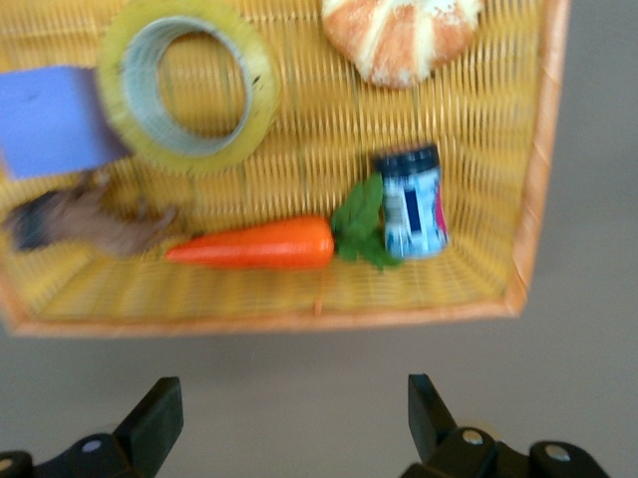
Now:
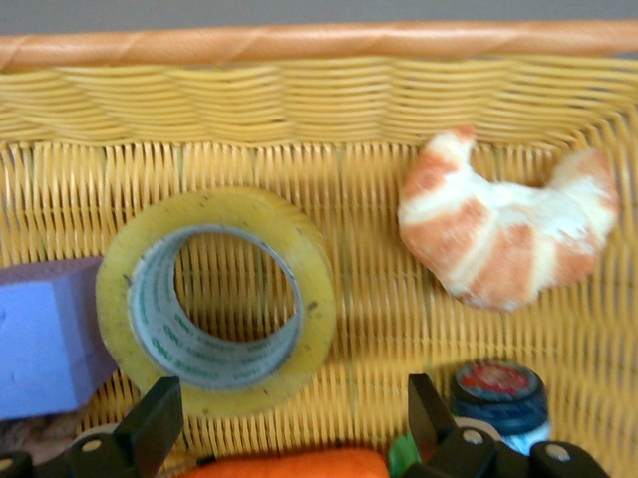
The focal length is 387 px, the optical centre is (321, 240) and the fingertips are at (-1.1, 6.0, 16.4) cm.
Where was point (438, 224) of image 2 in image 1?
[345, 9]
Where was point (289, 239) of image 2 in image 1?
[234, 24]
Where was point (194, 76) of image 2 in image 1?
out of view
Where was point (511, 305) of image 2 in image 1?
[404, 74]
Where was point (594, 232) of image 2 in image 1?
[460, 7]
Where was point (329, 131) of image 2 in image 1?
out of view
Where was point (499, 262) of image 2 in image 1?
[390, 35]
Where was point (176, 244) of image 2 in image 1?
[154, 42]
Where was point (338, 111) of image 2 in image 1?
out of view
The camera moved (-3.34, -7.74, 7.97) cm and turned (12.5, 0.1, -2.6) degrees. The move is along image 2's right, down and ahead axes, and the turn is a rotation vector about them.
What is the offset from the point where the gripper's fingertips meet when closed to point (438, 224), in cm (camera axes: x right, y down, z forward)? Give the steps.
Same point in image 1: (345, 9)
Lens distortion: small
Without the rotation = (345, 9) rotated by (-12.5, -0.1, 2.6) degrees = (350, 113)
Shift in y = 113 − 224 = -111 px
Pixels from centre = 113 − 240 = -127 px
Depth = (focal length × move down − pixels from centre × move ahead) / shift = (387 × (-7.74) − (-127) × 7.97) / (-111) = (-2995.38 − (-1012.19)) / (-111) = -1983.19 / (-111) = 17.9 cm
Right of the camera = (x − centre x) × depth / focal length = (438 − 321) × 17.9 / 387 = 5.4 cm
Down from the camera = (y − centre y) × depth / focal length = (224 − 240) × 17.9 / 387 = -0.7 cm
From the fingertips = (right, down, depth) − fingertips = (5.4, -0.7, 17.9) − (-1.1, 6.0, 16.4) = (6.5, -6.7, 1.5) cm
Between the fingers? no
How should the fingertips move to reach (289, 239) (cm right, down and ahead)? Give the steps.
Same point in image 1: (234, 24)
Lens distortion: small
Without the rotation = (234, 24) rotated by (-12.5, -0.1, 2.6) degrees = (248, 121)
Shift in y = 121 − 239 = -118 px
Pixels from centre = 121 − 240 = -119 px
Depth = (focal length × move down − pixels from centre × move ahead) / shift = (387 × (-7.74) − (-119) × 7.97) / (-118) = (-2995.38 − (-948.43)) / (-118) = -2046.95 / (-118) = 17.3 cm
Right of the camera = (x − centre x) × depth / focal length = (289 − 321) × 17.3 / 387 = -1.4 cm
Down from the camera = (y − centre y) × depth / focal length = (239 − 240) × 17.3 / 387 = 0.0 cm
From the fingertips = (right, down, depth) − fingertips = (-1.4, 0.0, 17.3) − (-1.1, 6.0, 16.4) = (-0.3, -6.0, 0.9) cm
Between the fingers? no
